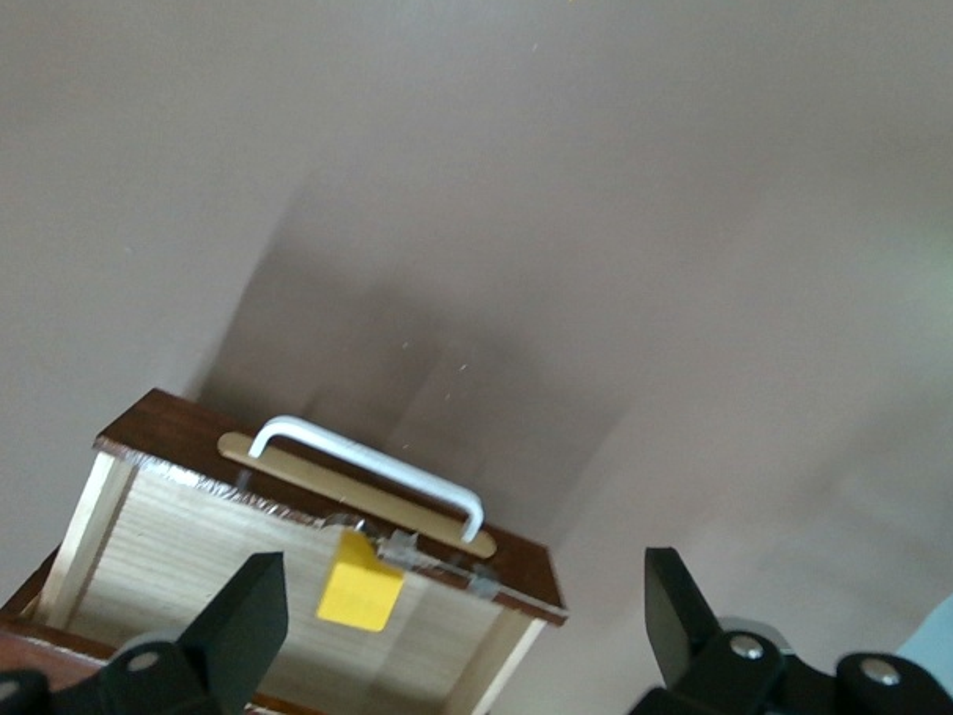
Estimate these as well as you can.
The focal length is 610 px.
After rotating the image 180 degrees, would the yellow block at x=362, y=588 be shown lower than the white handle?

No

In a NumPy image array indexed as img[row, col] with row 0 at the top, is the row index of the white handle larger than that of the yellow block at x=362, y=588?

No

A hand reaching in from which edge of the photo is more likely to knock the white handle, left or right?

Left

